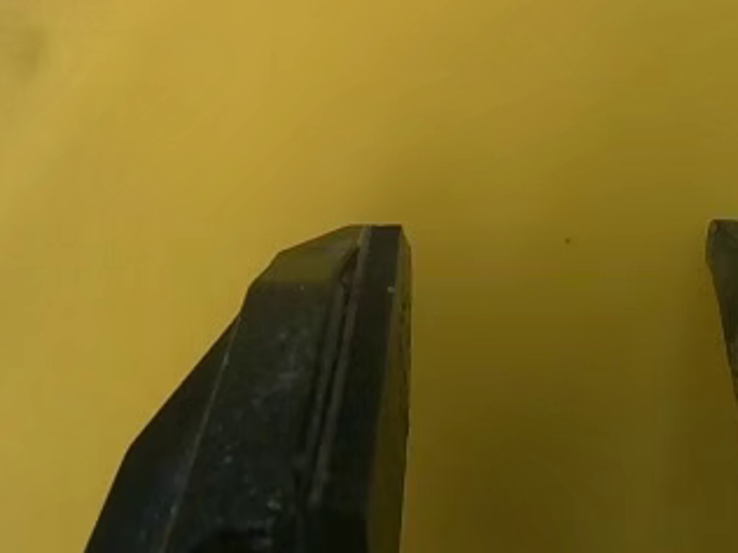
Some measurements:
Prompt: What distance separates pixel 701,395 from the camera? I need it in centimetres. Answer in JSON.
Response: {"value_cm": 9.2}

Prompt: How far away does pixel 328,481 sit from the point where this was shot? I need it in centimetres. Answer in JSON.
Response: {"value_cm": 6.3}

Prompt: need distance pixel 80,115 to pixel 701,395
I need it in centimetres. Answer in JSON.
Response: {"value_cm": 8.8}

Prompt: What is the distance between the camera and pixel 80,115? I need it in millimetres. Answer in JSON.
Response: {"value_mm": 128}

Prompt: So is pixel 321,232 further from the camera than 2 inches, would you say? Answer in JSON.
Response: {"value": true}

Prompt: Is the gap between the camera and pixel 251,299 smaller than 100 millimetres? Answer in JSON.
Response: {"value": true}

